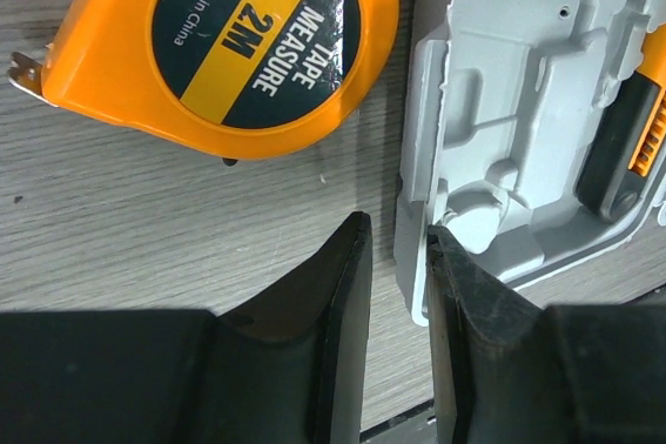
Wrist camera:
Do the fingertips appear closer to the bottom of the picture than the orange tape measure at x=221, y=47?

Yes.

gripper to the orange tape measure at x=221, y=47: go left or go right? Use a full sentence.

With respect to the fingers, the orange tape measure at x=221, y=47 is located on the left.

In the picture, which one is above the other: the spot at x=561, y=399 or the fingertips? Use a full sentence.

The fingertips appear above the spot at x=561, y=399 in the picture.

